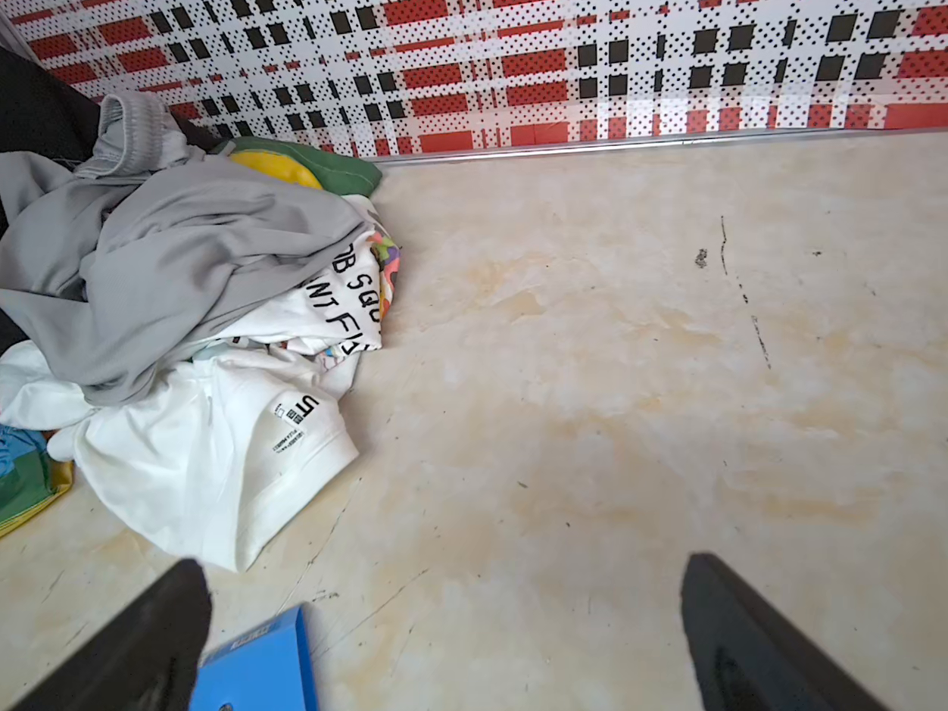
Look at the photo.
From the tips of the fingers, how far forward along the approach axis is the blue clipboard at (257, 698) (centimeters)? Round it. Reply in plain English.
Ignoring sideways offset, the blue clipboard at (257, 698) is ahead of the fingertips along the gripper's axis by 8 centimeters.

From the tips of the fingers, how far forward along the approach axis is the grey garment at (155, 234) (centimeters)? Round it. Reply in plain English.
Ignoring sideways offset, the grey garment at (155, 234) is ahead of the fingertips along the gripper's axis by 27 centimeters.

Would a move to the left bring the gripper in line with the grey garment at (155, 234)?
yes

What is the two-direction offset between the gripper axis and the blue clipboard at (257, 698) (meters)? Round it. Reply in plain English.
To center the blue clipboard at (257, 698) on the tool axis, the gripper moves 0.10 meters left and 0.20 meters down.

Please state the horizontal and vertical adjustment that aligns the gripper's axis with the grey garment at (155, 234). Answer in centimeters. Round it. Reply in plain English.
The in-plane displacement from the gripper axis to the grey garment at (155, 234) amounts to 20 centimeters left and 3 centimeters down.

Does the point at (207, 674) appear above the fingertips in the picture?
No.

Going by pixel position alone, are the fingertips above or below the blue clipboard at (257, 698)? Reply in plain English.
The fingertips appear above the blue clipboard at (257, 698) in the photo.

